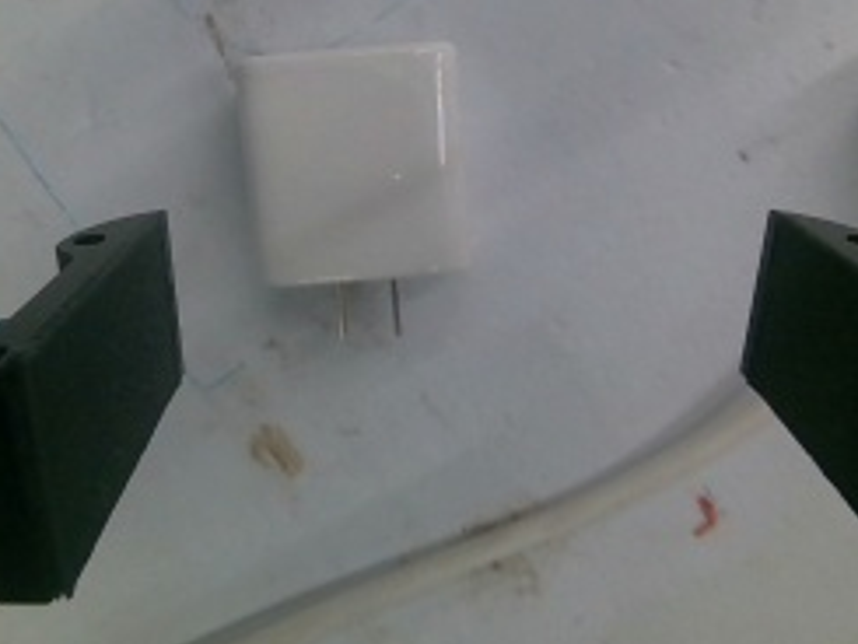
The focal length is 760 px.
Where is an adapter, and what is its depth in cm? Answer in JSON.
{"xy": [358, 162], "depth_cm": 15.9}
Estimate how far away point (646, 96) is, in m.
0.18
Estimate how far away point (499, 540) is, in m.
0.20
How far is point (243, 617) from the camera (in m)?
0.21
